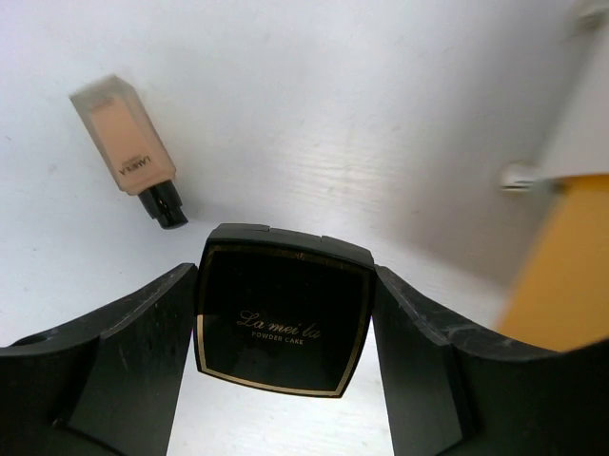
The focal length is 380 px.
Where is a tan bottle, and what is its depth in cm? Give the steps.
Location: (108, 106)
Edge pixels: (96, 82), (175, 227)
Size in the image = √((175 - 96)² + (227 - 82)²) = 165 px
Actual size ≈ 9.9 cm
Depth = focal length × actual size / size in the image = 380 × 9.9 / 165 = 22.8 cm
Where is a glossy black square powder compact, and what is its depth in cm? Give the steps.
Location: (284, 296)
Edge pixels: (196, 295), (367, 326)
Size in the image = √((367 - 196)² + (326 - 295)²) = 174 px
Actual size ≈ 6.7 cm
Depth = focal length × actual size / size in the image = 380 × 6.7 / 174 = 14.6 cm
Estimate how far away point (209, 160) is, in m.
0.26
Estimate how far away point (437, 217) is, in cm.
27.5
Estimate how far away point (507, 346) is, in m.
0.07
